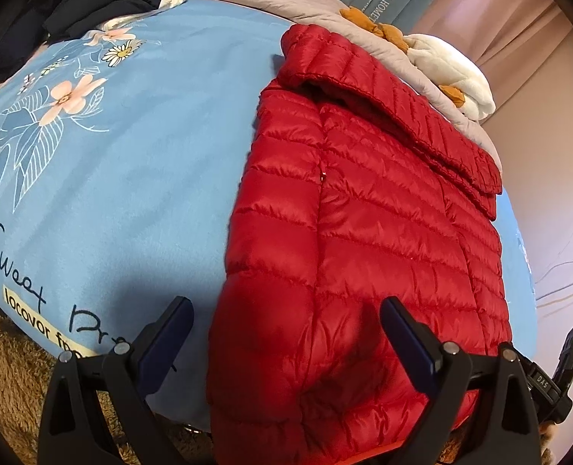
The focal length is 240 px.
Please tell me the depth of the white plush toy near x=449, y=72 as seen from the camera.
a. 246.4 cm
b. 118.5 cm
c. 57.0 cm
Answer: c
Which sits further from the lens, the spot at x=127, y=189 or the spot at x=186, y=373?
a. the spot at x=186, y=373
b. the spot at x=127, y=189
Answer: b
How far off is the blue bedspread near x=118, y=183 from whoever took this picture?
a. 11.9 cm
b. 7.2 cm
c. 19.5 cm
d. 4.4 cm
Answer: a
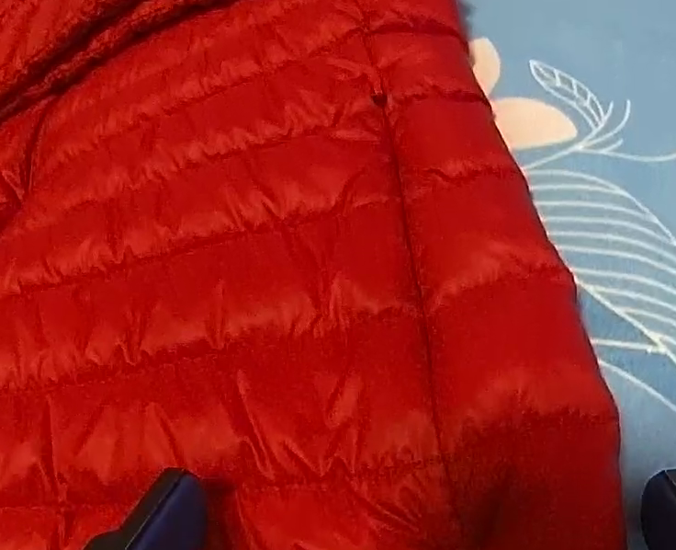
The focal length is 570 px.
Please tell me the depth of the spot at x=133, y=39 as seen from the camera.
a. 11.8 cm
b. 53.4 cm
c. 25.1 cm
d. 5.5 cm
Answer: c
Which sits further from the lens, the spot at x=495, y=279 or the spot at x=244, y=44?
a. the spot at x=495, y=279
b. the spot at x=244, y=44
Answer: b
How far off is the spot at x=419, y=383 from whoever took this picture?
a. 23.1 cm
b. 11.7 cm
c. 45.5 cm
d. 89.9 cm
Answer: b
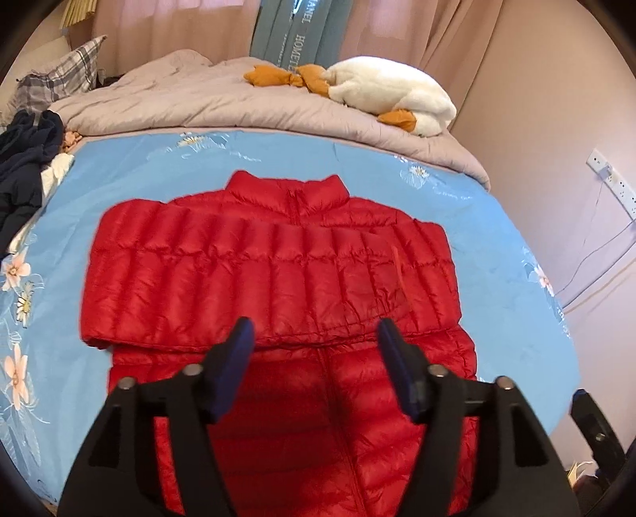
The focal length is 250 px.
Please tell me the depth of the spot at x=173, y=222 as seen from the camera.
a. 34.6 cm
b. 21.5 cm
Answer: b
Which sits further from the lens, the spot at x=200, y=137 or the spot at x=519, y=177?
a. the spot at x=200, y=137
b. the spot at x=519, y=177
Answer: b
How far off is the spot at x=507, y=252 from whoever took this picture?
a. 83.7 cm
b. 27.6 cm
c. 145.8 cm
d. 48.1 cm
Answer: d
